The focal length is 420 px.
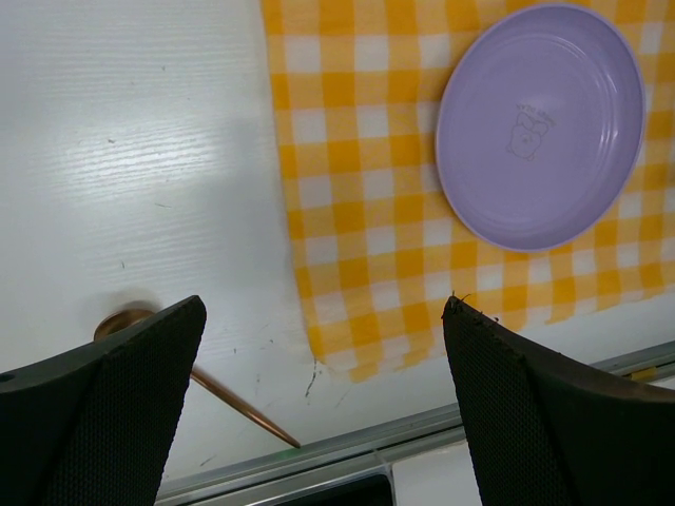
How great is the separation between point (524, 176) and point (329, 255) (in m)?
0.191

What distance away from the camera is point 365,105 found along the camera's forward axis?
1.058 feet

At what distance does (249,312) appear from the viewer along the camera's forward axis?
0.349 meters

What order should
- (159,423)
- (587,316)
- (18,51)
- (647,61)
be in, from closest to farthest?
(159,423) < (18,51) < (647,61) < (587,316)

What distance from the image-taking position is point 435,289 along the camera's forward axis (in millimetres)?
377

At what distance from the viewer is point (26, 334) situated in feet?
1.026

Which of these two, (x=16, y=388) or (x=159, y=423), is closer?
(x=16, y=388)

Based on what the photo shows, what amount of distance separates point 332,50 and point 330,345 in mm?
229

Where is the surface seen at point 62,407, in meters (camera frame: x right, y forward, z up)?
(-0.049, 0.073, -0.027)

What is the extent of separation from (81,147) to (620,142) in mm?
444

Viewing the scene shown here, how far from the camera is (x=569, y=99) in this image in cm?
36.0

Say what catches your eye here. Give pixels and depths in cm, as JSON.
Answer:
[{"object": "plate", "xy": [540, 124], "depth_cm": 36.1}]

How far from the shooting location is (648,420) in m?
0.050

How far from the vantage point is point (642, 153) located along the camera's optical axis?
39.5cm

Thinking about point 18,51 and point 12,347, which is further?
point 12,347

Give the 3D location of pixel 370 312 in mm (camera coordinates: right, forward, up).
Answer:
(29, 357, -48)

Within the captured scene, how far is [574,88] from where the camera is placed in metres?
0.358

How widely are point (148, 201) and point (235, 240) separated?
71 mm
